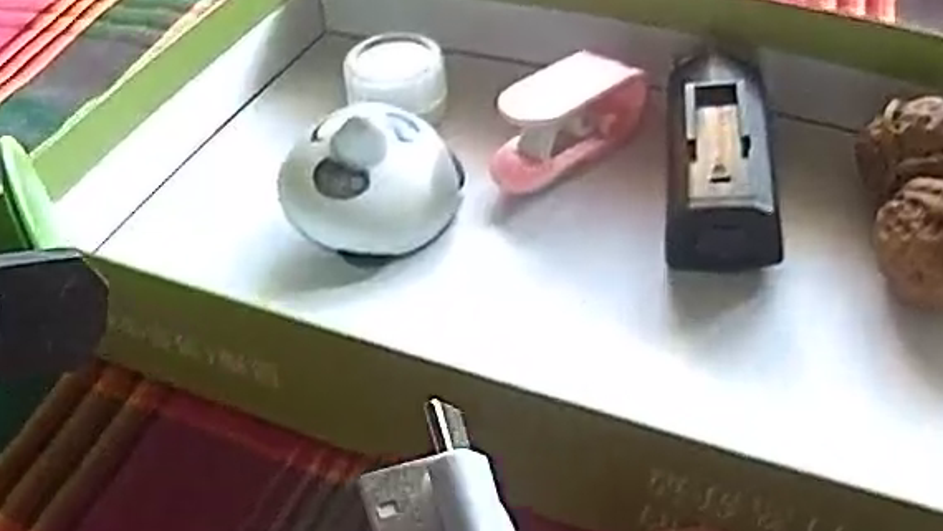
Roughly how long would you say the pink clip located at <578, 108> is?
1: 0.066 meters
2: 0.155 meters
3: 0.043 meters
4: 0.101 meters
3: 0.043 meters
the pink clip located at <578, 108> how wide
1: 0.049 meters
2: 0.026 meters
2: 0.026 meters
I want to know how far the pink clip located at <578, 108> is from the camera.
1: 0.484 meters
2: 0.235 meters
2: 0.235 meters
